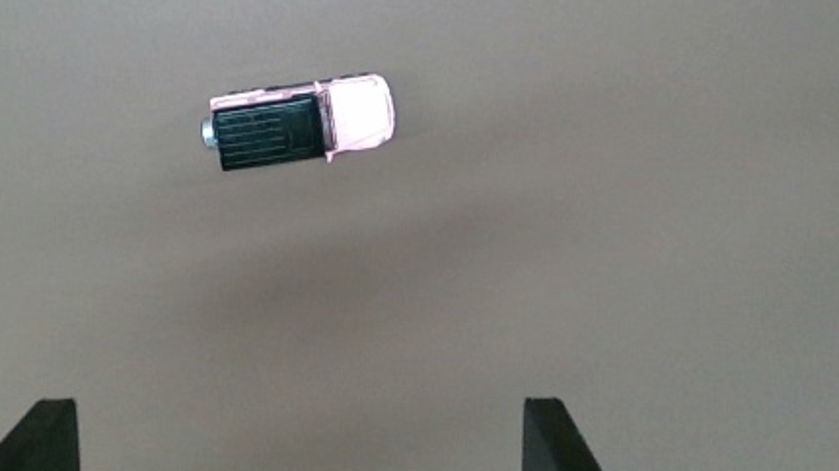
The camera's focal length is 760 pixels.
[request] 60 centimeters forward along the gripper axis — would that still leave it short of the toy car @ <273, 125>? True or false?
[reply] False
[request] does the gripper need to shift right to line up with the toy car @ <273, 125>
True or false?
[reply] False
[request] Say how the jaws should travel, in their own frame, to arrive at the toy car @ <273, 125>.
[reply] Left 4.2 centimeters, then up 3.5 centimeters, then forward 34.3 centimeters
